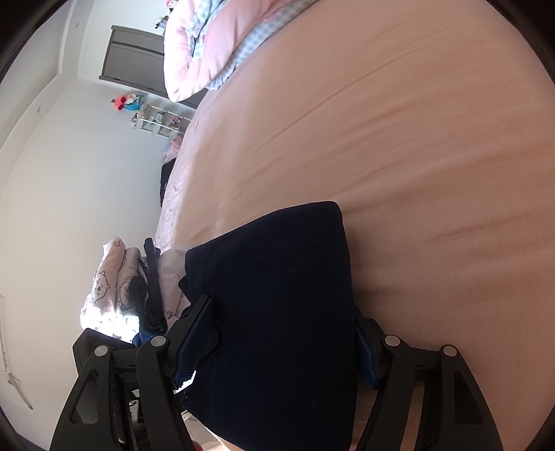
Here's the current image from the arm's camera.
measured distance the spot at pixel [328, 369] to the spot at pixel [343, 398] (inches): 0.7
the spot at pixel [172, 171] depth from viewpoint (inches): 38.3
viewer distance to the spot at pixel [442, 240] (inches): 3.0
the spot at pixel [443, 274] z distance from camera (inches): 2.8
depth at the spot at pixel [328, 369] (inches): 3.1
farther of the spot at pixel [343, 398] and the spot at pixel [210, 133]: spot at pixel [210, 133]
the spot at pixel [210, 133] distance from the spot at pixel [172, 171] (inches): 22.9
